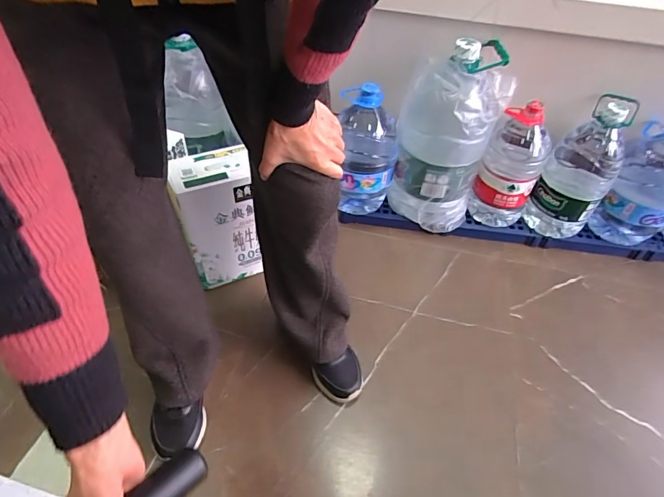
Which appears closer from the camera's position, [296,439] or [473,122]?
[296,439]

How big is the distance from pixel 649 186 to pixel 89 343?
116.2 centimetres

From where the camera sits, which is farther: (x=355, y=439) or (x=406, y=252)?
(x=406, y=252)

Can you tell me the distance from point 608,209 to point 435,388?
654 millimetres

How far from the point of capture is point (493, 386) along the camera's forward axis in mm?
874

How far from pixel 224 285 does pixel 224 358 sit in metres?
0.198

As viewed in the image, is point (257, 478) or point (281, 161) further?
point (257, 478)

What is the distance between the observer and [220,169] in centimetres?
87.3

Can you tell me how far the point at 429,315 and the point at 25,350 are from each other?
33.02 inches

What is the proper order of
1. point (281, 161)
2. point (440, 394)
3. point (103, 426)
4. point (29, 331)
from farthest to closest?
point (440, 394), point (281, 161), point (103, 426), point (29, 331)

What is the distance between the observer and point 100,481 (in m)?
0.376

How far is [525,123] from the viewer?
0.969 meters

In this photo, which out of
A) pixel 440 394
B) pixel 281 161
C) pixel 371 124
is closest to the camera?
pixel 281 161

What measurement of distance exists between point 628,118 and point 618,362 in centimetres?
53.2

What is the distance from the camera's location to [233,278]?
103.6 centimetres

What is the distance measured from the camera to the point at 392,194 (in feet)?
3.833

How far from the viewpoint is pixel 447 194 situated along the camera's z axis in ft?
3.509

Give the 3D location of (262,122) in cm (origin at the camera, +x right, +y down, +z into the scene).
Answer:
(-8.7, -15.8, 53.3)

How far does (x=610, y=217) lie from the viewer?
108.6cm

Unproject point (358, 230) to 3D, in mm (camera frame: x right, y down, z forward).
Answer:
(74, -48, 1154)

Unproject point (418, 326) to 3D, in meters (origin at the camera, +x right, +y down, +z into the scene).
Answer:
(0.204, 0.184, 0.994)

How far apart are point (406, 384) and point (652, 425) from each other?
0.479 metres

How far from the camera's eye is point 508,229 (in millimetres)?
1150
